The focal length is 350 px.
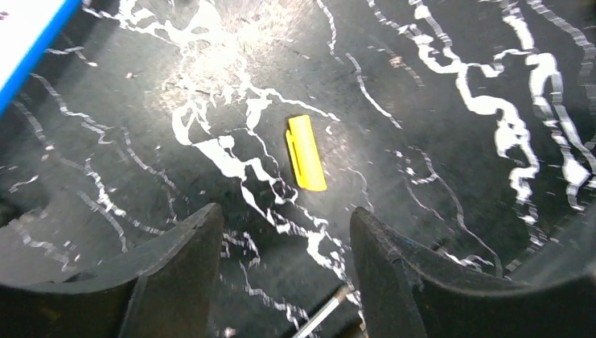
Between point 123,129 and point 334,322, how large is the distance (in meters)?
0.167

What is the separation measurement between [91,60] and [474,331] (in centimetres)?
19.3

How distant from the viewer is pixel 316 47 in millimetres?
193

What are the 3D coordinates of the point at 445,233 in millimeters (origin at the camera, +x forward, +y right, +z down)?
(225, 95, 42)

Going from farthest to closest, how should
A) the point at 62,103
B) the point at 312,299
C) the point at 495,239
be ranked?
the point at 495,239
the point at 312,299
the point at 62,103

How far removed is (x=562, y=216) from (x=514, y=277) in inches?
2.14

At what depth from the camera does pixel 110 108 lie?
0.175 meters

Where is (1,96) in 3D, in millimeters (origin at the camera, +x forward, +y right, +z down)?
(144, -127, -31)

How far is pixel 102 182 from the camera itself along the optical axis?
0.179m

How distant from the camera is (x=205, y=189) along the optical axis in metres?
0.190

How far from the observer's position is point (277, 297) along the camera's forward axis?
0.207m

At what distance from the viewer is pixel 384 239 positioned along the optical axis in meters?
0.104

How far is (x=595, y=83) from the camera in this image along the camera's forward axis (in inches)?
9.21

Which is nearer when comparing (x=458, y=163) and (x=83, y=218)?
(x=83, y=218)

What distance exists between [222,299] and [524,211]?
206 millimetres

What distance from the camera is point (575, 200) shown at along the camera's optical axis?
24.3 cm

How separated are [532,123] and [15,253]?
313mm

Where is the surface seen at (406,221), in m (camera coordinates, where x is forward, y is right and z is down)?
(0.218, 0.068, 0.033)

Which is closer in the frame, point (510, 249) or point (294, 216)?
point (294, 216)

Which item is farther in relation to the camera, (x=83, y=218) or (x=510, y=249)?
(x=510, y=249)

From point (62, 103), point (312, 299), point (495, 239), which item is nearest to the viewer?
point (62, 103)

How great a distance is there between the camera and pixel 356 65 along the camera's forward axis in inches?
7.83

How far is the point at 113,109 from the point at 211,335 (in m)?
0.138
